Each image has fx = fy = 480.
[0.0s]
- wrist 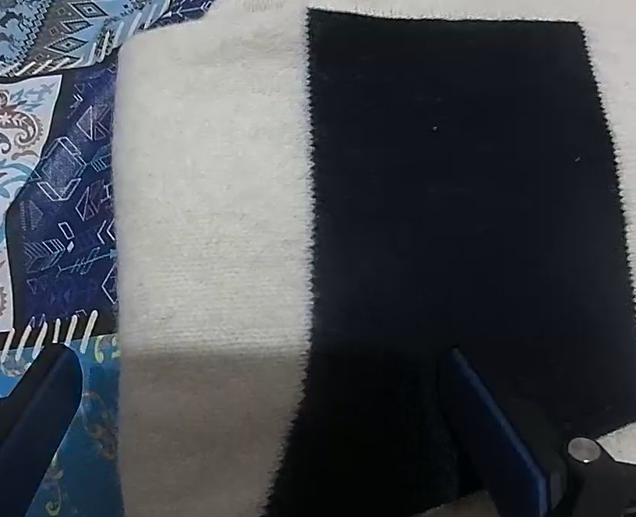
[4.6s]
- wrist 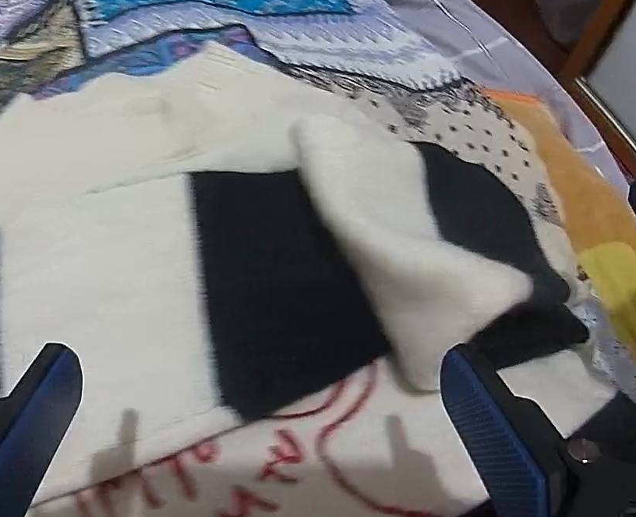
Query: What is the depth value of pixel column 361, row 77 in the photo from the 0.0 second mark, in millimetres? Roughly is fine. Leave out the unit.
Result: 136
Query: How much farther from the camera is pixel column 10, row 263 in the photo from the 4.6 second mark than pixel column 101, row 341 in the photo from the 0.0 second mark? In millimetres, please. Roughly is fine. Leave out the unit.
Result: 53
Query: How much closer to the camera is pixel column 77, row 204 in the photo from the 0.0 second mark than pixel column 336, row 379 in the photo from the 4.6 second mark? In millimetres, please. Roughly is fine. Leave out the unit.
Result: 37
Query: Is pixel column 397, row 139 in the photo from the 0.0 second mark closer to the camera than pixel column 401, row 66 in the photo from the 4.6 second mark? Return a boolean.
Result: true
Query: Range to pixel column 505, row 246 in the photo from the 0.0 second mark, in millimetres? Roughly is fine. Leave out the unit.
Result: 122
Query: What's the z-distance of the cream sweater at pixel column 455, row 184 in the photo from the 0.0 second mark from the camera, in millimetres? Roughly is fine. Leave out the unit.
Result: 127
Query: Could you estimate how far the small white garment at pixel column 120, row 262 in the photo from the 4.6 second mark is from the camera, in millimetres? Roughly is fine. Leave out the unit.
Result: 198
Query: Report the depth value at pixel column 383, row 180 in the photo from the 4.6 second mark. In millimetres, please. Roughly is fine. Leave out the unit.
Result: 229
